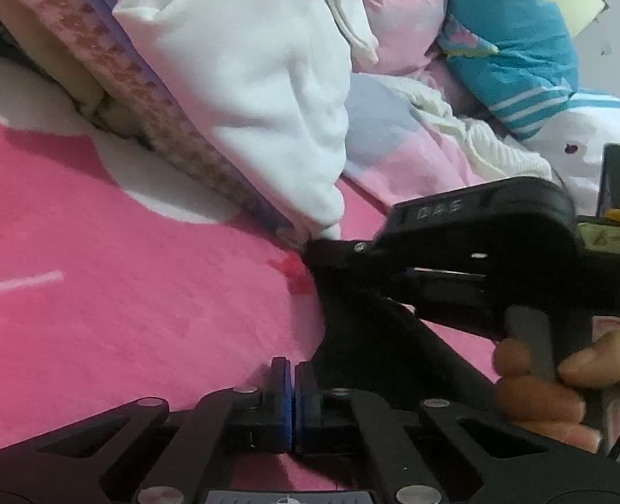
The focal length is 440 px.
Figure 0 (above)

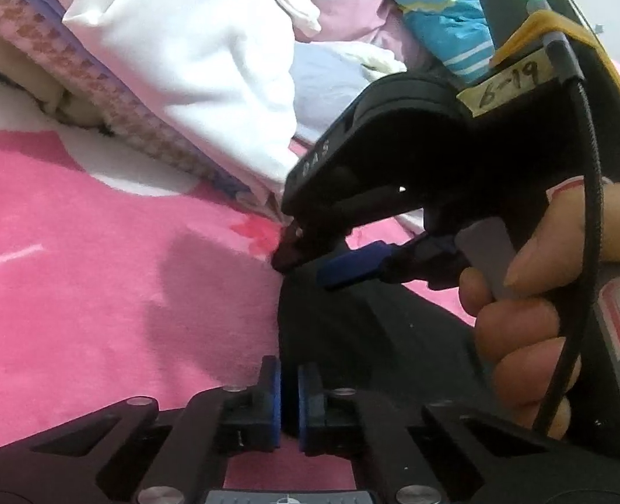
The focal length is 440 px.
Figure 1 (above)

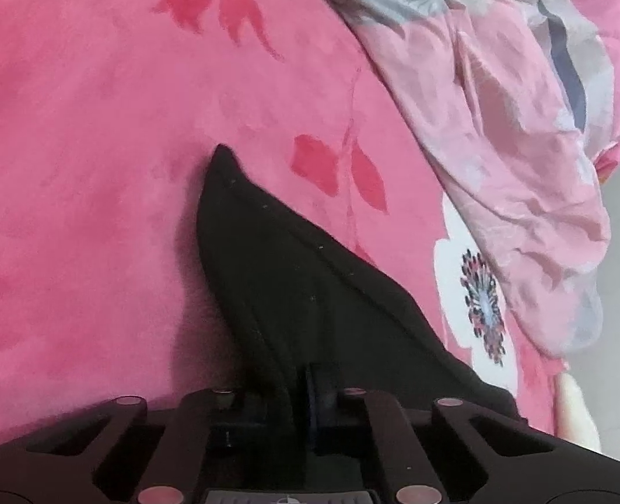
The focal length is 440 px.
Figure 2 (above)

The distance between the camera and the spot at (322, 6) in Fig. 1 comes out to 22.9 inches.
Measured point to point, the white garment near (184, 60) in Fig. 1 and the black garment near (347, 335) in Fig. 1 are 5.5 inches apart.
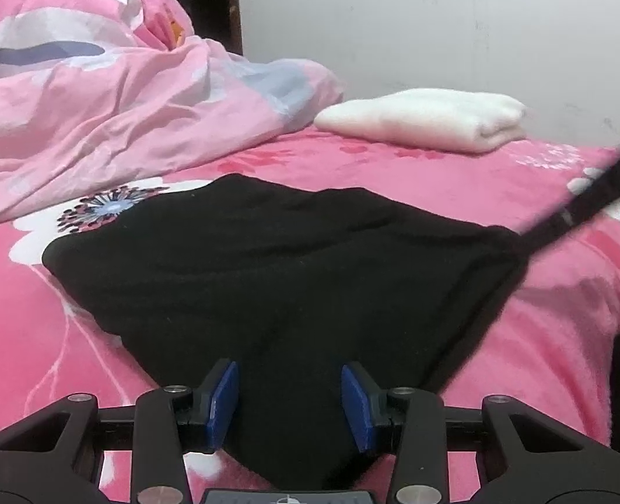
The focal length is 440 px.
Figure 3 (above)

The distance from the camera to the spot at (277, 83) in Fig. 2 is 10.0 inches.
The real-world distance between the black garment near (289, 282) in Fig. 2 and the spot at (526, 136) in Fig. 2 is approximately 18.7 inches.
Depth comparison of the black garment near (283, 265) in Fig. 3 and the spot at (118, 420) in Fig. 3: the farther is the black garment near (283, 265) in Fig. 3.
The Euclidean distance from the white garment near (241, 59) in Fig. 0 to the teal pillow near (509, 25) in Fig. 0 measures 26.4 inches.
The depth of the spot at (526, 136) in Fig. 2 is 20.2 inches.
